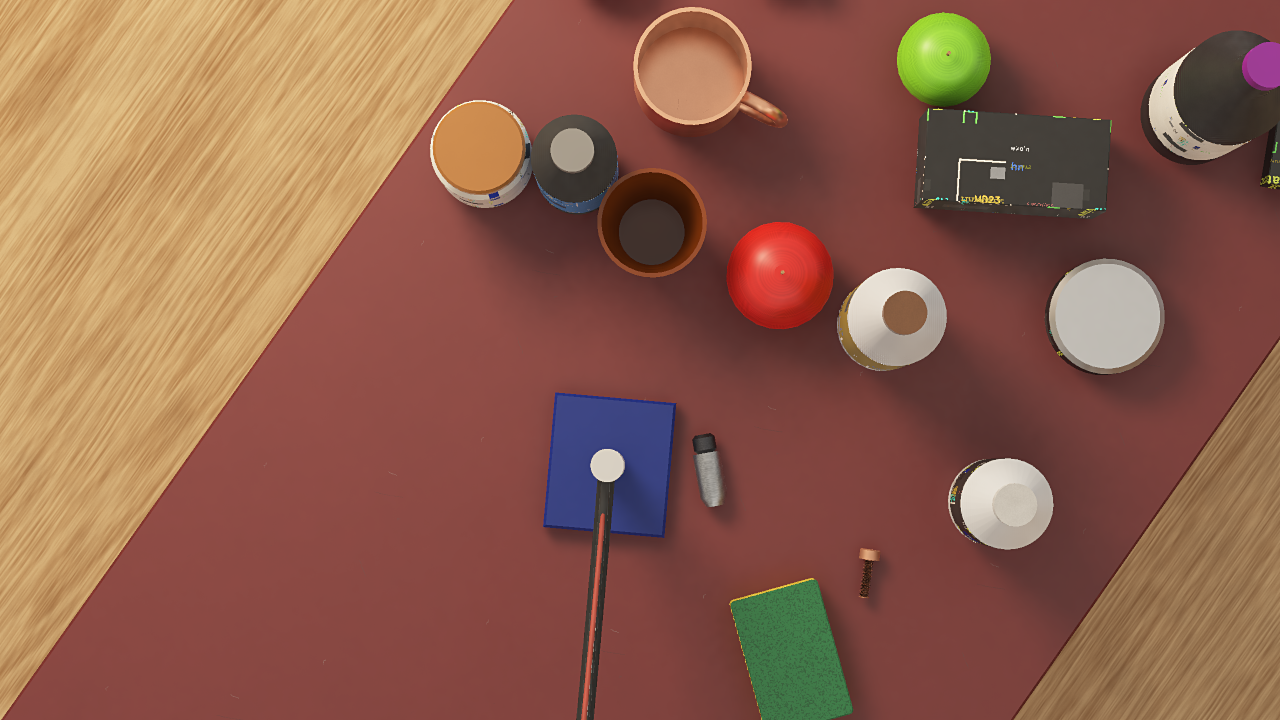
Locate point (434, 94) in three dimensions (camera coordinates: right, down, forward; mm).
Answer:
(-193, -249, 3021)

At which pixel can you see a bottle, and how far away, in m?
(1214, 98), 2.181 m

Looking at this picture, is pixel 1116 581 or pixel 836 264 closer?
pixel 836 264

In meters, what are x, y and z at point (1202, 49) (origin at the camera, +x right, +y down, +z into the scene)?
(0.386, -0.213, 2.205)

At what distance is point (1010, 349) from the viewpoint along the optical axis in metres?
2.393

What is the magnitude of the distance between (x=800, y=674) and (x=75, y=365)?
0.951 m

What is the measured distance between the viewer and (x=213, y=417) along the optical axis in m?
3.012

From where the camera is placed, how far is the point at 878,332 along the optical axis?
7.289ft

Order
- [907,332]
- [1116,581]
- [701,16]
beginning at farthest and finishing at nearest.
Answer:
[1116,581] > [701,16] > [907,332]

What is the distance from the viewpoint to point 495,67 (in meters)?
2.399

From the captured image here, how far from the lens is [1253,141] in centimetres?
239.7

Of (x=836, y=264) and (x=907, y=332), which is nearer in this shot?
(x=907, y=332)

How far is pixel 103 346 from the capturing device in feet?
9.888

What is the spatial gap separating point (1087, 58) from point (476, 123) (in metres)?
0.465

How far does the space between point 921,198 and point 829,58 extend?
143 mm

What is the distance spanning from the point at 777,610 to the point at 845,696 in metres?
0.080

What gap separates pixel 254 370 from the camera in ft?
7.850

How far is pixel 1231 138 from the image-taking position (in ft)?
7.248
